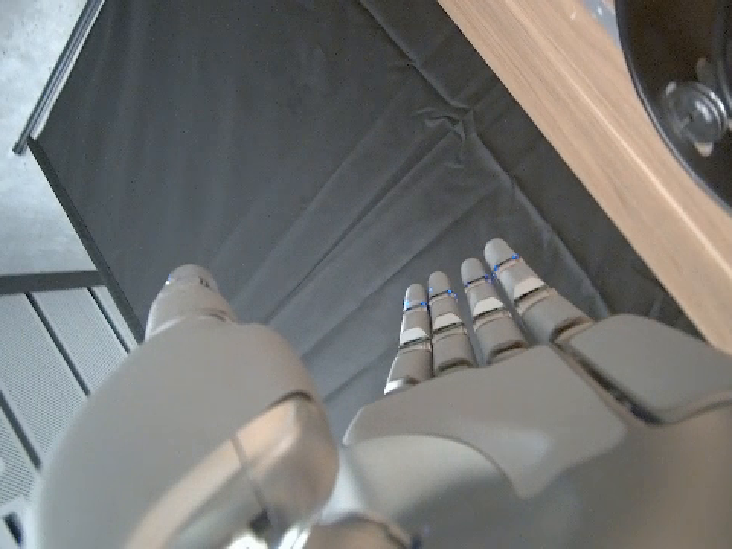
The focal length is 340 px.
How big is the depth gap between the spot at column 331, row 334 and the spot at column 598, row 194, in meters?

~0.19m

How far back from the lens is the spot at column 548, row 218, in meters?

~0.47m

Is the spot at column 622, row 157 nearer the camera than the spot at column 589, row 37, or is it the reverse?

the spot at column 589, row 37

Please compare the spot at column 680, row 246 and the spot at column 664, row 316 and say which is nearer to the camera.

the spot at column 680, row 246

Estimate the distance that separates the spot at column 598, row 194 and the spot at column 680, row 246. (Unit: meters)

~0.13m

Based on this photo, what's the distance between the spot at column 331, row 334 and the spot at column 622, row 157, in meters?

~0.49m

